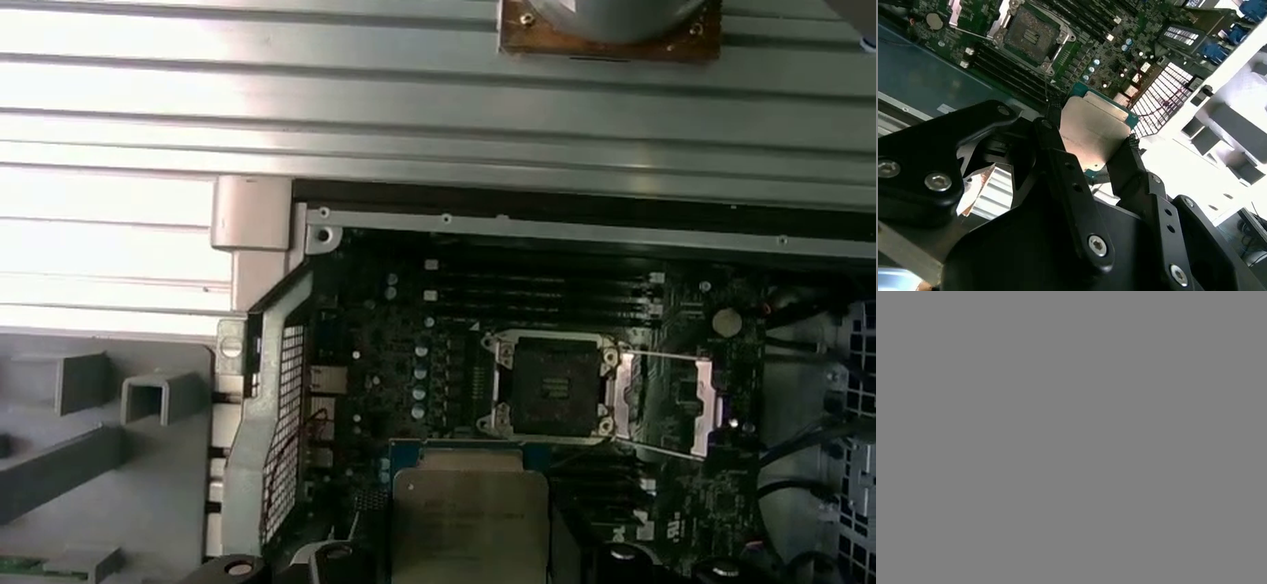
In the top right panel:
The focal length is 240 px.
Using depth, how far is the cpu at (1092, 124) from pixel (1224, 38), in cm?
17.3 centimetres.

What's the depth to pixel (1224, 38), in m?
0.219 metres.

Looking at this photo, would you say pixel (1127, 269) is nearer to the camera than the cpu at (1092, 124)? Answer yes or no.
Yes.

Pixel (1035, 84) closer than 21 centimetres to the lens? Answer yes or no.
No.

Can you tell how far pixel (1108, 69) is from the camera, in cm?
34.2 centimetres.

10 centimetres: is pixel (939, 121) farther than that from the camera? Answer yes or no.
No.

